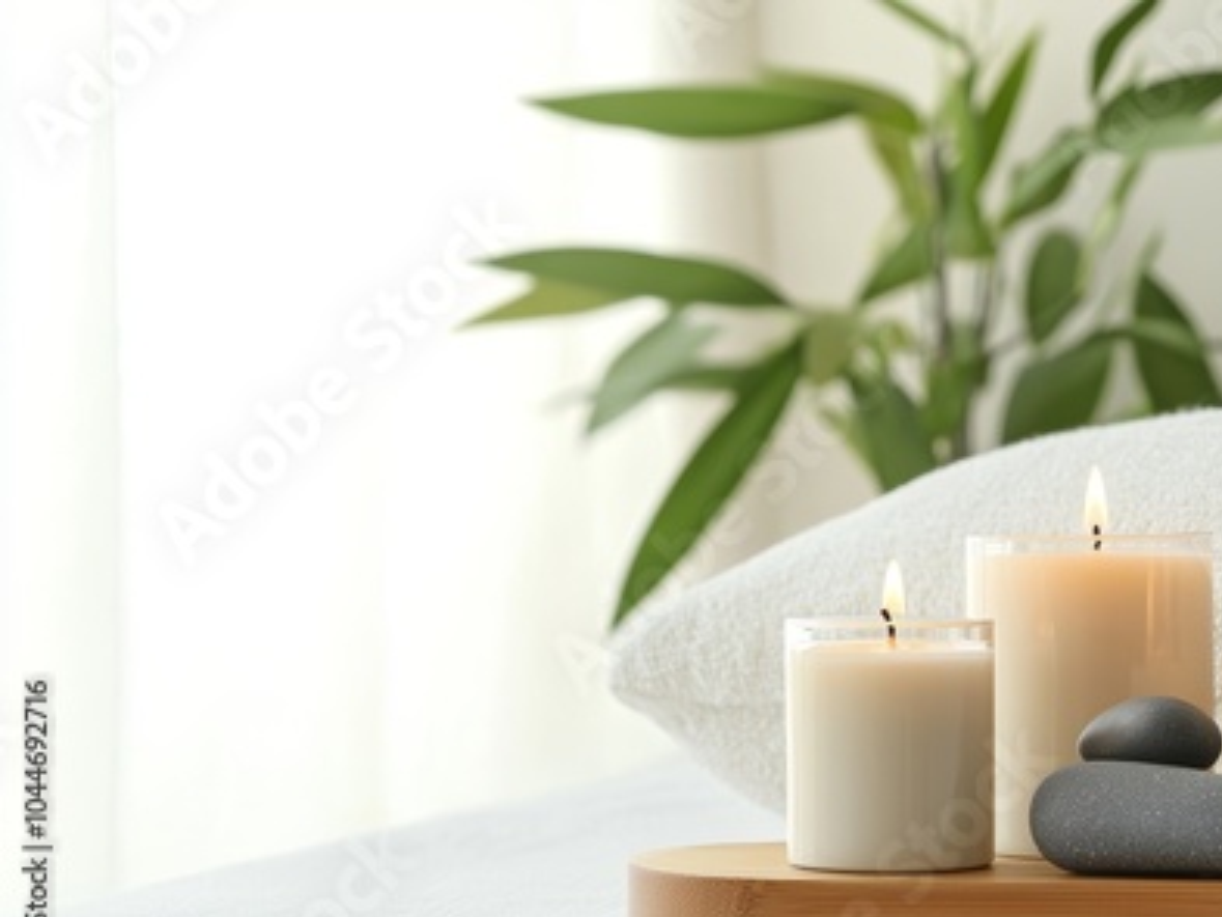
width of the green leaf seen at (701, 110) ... 0.026 m
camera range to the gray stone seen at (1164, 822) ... 1.073 m
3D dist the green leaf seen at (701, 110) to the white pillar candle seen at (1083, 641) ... 0.824 m
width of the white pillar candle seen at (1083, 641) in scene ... 0.087 m
